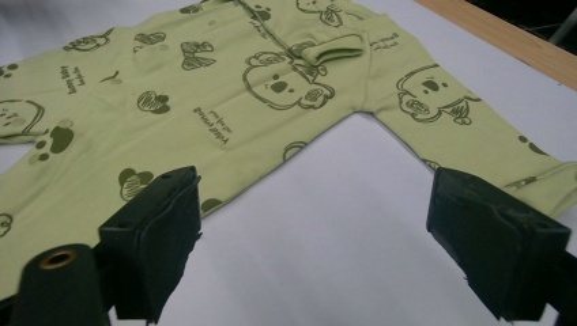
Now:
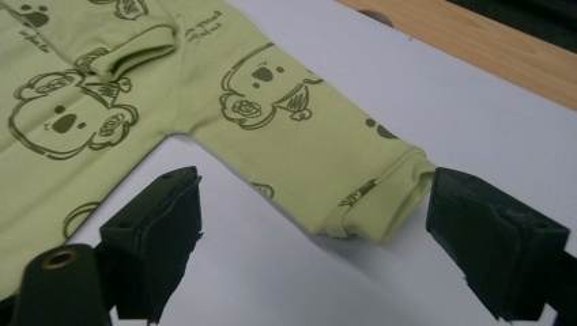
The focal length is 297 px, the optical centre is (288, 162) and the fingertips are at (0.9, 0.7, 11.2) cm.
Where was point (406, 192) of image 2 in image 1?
[570, 188]
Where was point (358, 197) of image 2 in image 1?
[522, 184]
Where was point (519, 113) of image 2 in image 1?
out of view
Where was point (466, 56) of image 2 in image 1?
out of view
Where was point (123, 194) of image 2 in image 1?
[322, 143]
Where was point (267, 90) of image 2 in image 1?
[434, 97]
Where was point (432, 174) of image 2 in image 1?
out of view
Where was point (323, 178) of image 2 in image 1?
[481, 169]
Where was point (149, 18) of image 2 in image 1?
[346, 28]
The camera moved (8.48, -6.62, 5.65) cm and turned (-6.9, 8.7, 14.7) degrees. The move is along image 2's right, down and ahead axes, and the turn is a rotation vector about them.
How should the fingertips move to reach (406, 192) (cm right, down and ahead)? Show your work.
Match in image 1: (570, 188)
Lens distortion: small
Without the rotation = (570, 188) rotated by (6.9, -8.7, -14.7) degrees = (491, 92)
Parallax in y = 92 − 192 = -100 px
Pixels from centre = 92 − 162 = -70 px
Depth = (focal length × move down − pixels from centre × move ahead) / parallax = (297 × (-6.62) − (-70) × 5.65) / (-100) = (-1966.14 − (-395.5)) / (-100) = -1570.64 / (-100) = 15.7 cm
Right of the camera = (x − centre x) × depth / focal length = (406 − 288) × 15.7 / 297 = 6.2 cm
Down from the camera = (y − centre y) × depth / focal length = (192 − 162) × 15.7 / 297 = 1.6 cm
From the fingertips = (right, down, depth) − fingertips = (6.2, 1.6, 15.7) − (0.9, 0.7, 11.2) = (5.3, 0.9, 4.5) cm
Between the fingers? no
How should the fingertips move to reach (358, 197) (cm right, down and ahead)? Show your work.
Match in image 1: (522, 184)
Lens distortion: small
Without the rotation = (522, 184) rotated by (6.9, -8.7, -14.7) degrees = (452, 99)
Parallax in y = 99 − 197 = -98 px
Pixels from centre = 99 − 162 = -63 px
Depth = (focal length × move down − pixels from centre × move ahead) / parallax = (297 × (-6.62) − (-63) × 5.65) / (-98) = (-1966.14 − (-355.95)) / (-98) = -1610.19 / (-98) = 16.4 cm
Right of the camera = (x − centre x) × depth / focal length = (358 − 288) × 16.4 / 297 = 3.9 cm
Down from the camera = (y − centre y) × depth / focal length = (197 − 162) × 16.4 / 297 = 1.9 cm
From the fingertips = (right, down, depth) − fingertips = (3.9, 1.9, 16.4) − (0.9, 0.7, 11.2) = (3.0, 1.2, 5.2) cm
Between the fingers? no
